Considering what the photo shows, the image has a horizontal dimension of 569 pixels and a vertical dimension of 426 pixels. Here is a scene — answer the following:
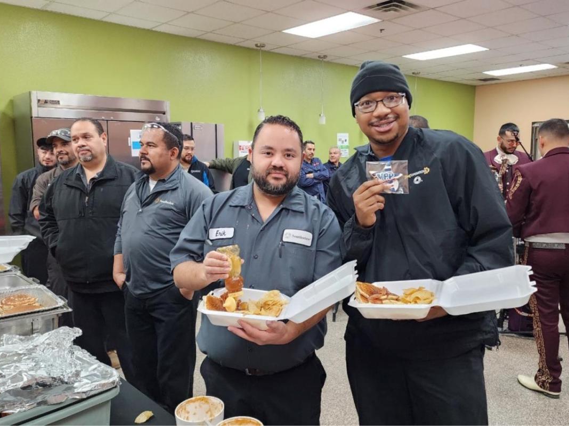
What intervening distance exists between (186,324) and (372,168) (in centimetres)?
162

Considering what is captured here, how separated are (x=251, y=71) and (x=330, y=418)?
5840mm

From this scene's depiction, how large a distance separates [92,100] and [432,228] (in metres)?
4.72

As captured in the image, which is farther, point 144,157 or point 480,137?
point 480,137

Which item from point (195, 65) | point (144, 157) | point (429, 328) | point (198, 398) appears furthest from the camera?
point (195, 65)

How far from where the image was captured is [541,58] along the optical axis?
8176mm

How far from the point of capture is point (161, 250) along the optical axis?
256 centimetres

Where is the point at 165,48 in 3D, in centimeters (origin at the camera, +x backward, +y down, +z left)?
(-634, -231, 167)

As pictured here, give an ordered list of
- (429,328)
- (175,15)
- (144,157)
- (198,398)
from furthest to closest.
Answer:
(175,15)
(144,157)
(429,328)
(198,398)

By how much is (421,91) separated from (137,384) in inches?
362

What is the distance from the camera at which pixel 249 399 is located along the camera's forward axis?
1630 mm

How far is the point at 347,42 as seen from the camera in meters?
6.87

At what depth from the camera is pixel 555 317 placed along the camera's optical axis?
304cm

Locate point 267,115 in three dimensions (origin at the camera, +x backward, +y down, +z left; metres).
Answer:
(-7.57, -1.65, 0.28)

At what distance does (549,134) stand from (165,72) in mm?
5049

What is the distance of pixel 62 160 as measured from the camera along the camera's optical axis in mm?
3877

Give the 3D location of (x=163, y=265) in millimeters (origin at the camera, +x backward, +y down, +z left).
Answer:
(-2566, 296, 683)

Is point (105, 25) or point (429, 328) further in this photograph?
point (105, 25)

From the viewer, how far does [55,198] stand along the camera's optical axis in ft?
10.0

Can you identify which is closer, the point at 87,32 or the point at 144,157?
the point at 144,157

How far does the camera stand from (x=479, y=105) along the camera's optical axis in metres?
11.4

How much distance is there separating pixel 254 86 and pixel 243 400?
6401 mm

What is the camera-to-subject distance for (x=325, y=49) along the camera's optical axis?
735 cm
